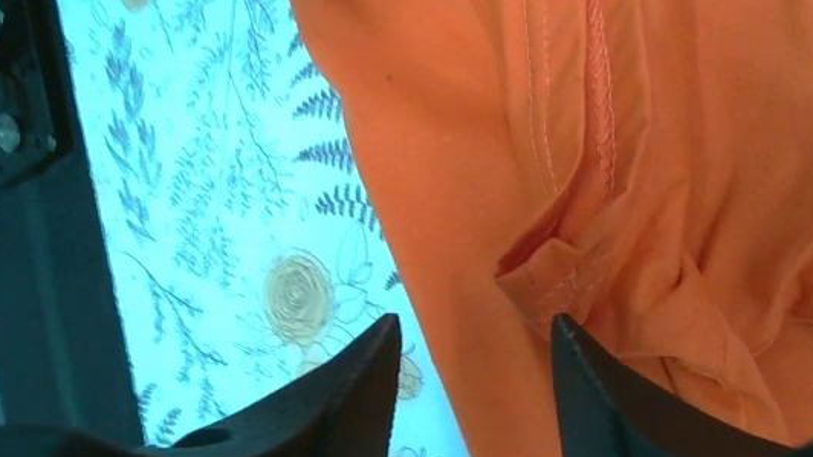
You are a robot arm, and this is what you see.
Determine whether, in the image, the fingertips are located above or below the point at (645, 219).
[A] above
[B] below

[B]

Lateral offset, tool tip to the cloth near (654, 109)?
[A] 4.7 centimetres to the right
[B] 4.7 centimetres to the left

[A]

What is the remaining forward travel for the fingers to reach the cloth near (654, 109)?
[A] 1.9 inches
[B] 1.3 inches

[A]

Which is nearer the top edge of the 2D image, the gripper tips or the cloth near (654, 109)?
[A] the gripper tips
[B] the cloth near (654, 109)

[B]

